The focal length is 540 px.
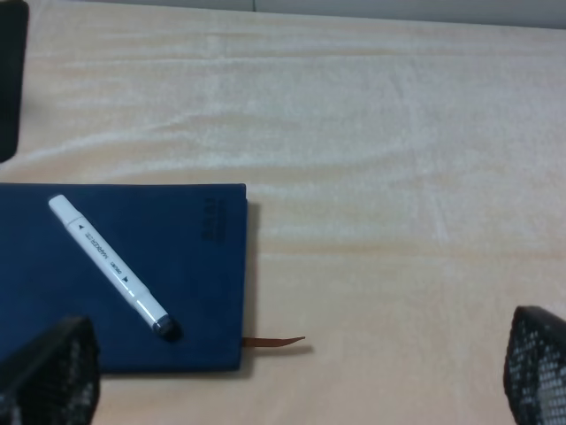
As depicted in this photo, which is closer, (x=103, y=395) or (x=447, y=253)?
(x=103, y=395)

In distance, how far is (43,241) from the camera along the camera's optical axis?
41.4 centimetres

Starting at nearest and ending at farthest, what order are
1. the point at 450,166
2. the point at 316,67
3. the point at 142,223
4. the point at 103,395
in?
1. the point at 103,395
2. the point at 142,223
3. the point at 450,166
4. the point at 316,67

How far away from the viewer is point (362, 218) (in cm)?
45.0

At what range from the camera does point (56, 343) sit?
0.097 m

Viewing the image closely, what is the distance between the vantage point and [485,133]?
515 mm

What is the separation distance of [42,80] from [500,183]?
1.497 feet

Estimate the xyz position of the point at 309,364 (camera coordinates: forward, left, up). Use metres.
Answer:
(0.371, -0.017, -0.104)

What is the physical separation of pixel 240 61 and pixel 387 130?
0.180m

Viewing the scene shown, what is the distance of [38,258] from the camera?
15.95 inches

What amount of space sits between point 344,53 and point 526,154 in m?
0.218

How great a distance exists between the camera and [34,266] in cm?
40.1

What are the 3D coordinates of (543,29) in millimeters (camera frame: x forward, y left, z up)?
(623, -296, 210)

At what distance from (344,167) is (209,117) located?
0.143 meters

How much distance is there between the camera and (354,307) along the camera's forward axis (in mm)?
398

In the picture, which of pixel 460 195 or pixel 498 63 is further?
pixel 498 63

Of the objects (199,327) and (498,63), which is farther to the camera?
(498,63)

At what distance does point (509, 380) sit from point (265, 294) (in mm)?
297

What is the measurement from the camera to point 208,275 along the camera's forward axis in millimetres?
396

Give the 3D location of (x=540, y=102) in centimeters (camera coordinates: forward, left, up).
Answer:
(54.4, -25.5, 11.0)

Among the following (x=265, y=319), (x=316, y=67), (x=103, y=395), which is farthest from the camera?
(x=316, y=67)

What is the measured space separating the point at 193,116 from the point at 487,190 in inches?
11.05

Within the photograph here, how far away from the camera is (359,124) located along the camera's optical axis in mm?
521
